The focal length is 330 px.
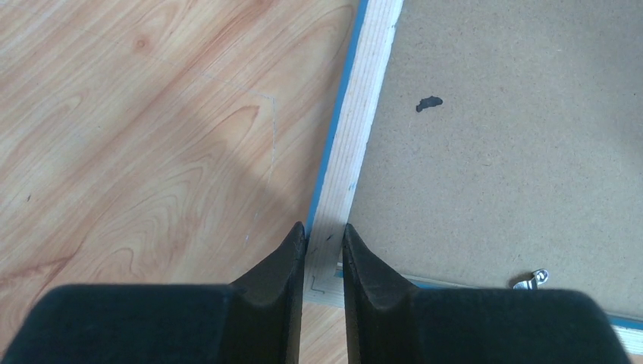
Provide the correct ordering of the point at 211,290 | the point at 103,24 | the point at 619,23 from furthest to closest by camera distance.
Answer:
1. the point at 619,23
2. the point at 103,24
3. the point at 211,290

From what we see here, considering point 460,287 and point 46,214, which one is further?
point 460,287

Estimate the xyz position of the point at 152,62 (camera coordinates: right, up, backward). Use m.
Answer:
(-0.074, 0.052, -0.138)

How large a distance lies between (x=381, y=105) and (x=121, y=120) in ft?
0.374

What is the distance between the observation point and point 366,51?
0.136 metres

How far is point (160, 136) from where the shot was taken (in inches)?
5.65

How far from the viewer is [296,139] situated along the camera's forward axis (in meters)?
0.152

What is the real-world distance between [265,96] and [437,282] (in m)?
0.124

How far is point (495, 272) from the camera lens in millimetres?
170

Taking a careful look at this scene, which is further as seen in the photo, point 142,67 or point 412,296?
point 142,67

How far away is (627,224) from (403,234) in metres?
0.120

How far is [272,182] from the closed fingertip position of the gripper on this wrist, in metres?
0.032

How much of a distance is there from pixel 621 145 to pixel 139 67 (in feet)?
0.758

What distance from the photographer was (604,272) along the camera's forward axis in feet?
0.576

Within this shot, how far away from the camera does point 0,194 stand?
0.138m

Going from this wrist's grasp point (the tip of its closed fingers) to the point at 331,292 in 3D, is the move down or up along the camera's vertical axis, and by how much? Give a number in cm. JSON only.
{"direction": "down", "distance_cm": 3.3}

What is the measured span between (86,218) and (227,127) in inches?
2.95

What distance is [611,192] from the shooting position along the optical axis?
167mm

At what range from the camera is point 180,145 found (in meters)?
0.145

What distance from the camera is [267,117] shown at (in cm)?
14.8

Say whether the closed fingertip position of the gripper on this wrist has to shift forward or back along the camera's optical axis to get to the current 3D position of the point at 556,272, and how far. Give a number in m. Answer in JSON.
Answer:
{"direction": "forward", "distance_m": 0.024}

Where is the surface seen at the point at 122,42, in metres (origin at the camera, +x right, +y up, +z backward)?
(-0.086, 0.060, -0.135)

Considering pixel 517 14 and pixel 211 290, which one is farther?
pixel 517 14

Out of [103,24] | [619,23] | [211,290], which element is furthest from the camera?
[619,23]

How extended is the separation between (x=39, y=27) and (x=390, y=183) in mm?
161

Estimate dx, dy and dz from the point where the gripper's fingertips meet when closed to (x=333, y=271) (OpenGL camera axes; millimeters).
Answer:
(4, -22, -6)

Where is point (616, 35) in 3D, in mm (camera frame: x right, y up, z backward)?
(138, 72, -155)
